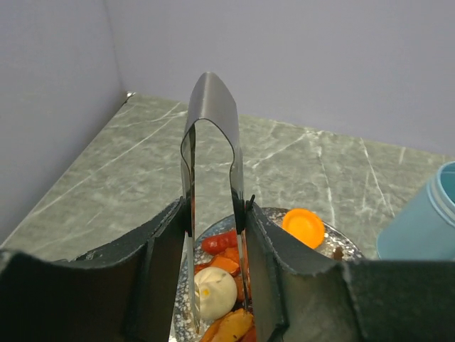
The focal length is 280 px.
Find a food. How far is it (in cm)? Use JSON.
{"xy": [215, 283], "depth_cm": 32.3}
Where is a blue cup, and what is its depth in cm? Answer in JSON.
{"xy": [421, 233], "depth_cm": 34.2}
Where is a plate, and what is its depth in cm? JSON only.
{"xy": [222, 226], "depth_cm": 41.8}
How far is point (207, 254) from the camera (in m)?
0.38
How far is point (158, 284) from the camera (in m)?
0.09
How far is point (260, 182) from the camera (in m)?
0.50
